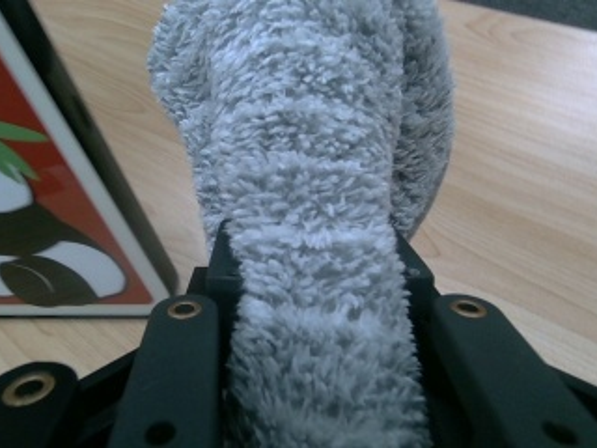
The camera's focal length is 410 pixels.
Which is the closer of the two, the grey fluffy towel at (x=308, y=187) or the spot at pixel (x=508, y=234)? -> grey fluffy towel at (x=308, y=187)
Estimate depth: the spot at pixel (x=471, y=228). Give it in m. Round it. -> 0.22
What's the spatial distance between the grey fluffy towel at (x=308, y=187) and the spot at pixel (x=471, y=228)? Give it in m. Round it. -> 0.17
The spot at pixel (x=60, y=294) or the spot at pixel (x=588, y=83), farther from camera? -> spot at pixel (x=588, y=83)
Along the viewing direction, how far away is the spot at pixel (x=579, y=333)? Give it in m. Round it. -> 0.19
